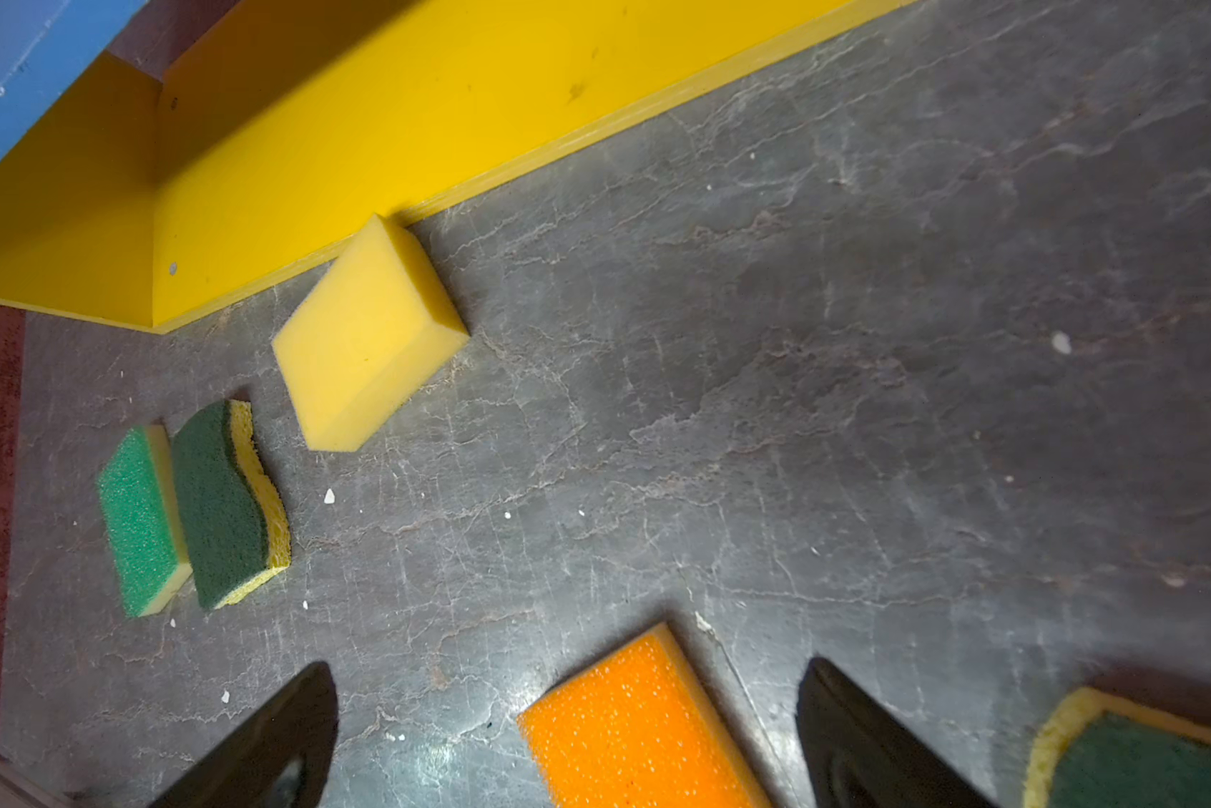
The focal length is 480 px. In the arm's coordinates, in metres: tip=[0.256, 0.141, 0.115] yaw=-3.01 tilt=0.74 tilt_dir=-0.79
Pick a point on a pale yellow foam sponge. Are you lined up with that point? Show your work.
Pale yellow foam sponge: pixel (370, 335)
Spot straight below the gripper: (695, 589)
Gap right in the picture ≈ -0.146 m
Gap up in the picture ≈ 0.103 m
Picture right, in the arm's axes = (cos(yaw), sin(yaw)) = (cos(-3.01), sin(-3.01)) = (-0.991, -0.131)
Picture up, in the arm's axes = (-sin(yaw), cos(yaw)) = (0.131, -0.991)
Move = gap right × picture right + gap up × picture up = -0.146 × (-0.991, -0.131) + 0.103 × (0.131, -0.991) = (0.158, -0.083) m
Target = tip + move = (0.256, 0.141) + (0.158, -0.083) = (0.414, 0.058) m
Distance to move = √(0.158² + (-0.083)²) = 0.178 m
Lined up (within 0.02 m)? 0.178 ≥ 0.02, so no
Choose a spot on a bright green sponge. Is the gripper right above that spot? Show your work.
Bright green sponge: pixel (136, 496)
Spot straight below the gripper: (695, 589)
Gap right in the picture ≈ -0.396 m
Gap up in the picture ≈ 0.023 m
Picture right, in the arm's axes = (cos(yaw), sin(yaw)) = (cos(-3.01), sin(-3.01)) = (-0.991, -0.131)
Picture up, in the arm's axes = (-sin(yaw), cos(yaw)) = (0.131, -0.991)
Move = gap right × picture right + gap up × picture up = -0.396 × (-0.991, -0.131) + 0.023 × (0.131, -0.991) = (0.395, 0.029) m
Target = tip + move = (0.256, 0.141) + (0.395, 0.029) = (0.651, 0.170) m
Distance to move = √(0.395² + 0.029²) = 0.396 m
Lined up (within 0.02 m)? 0.396 ≥ 0.02, so no
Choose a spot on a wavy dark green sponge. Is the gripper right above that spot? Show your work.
Wavy dark green sponge: pixel (227, 496)
Spot straight below the gripper: (695, 589)
Gap right in the picture ≈ -0.274 m
Gap up in the picture ≈ 0.027 m
Picture right, in the arm's axes = (cos(yaw), sin(yaw)) = (cos(-3.01), sin(-3.01)) = (-0.991, -0.131)
Picture up, in the arm's axes = (-sin(yaw), cos(yaw)) = (0.131, -0.991)
Move = gap right × picture right + gap up × picture up = -0.274 × (-0.991, -0.131) + 0.027 × (0.131, -0.991) = (0.275, 0.009) m
Target = tip + move = (0.256, 0.141) + (0.275, 0.009) = (0.531, 0.150) m
Distance to move = √(0.275² + 0.009²) = 0.275 m
Lined up (within 0.02 m)? 0.275 ≥ 0.02, so no
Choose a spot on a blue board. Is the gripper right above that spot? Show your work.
Blue board: pixel (32, 43)
Spot straight below the gripper: (695, 589)
Gap right in the picture ≈ -0.161 m
Gap up in the picture ≈ 0.163 m
Picture right, in the arm's axes = (cos(yaw), sin(yaw)) = (cos(-3.01), sin(-3.01)) = (-0.991, -0.131)
Picture up, in the arm's axes = (-sin(yaw), cos(yaw)) = (0.131, -0.991)
Move = gap right × picture right + gap up × picture up = -0.161 × (-0.991, -0.131) + 0.163 × (0.131, -0.991) = (0.181, -0.140) m
Target = tip + move = (0.256, 0.141) + (0.181, -0.140) = (0.437, 0.001) m
Distance to move = √(0.181² + (-0.140)²) = 0.229 m
Lined up (within 0.02 m)? 0.229 ≥ 0.02, so no
